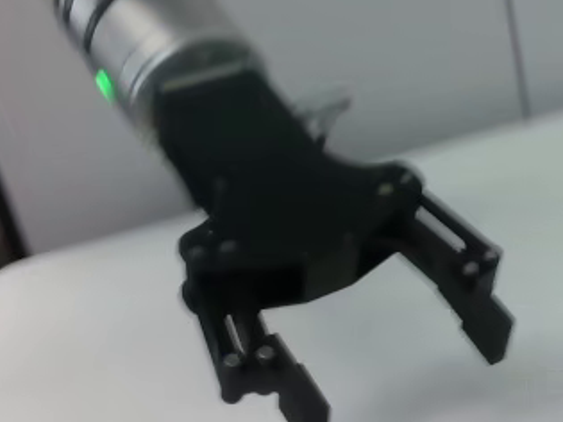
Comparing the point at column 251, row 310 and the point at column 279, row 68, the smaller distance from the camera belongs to the point at column 251, row 310.
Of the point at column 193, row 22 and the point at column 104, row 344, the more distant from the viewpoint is the point at column 104, row 344.
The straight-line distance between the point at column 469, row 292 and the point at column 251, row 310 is 8.2 centimeters.
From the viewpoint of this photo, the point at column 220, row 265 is 38.2 centimeters away.
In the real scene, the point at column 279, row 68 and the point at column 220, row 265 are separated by 43.1 centimeters, point to point.
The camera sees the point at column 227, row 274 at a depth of 38.8 centimeters.
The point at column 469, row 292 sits 40.4 centimeters from the camera.
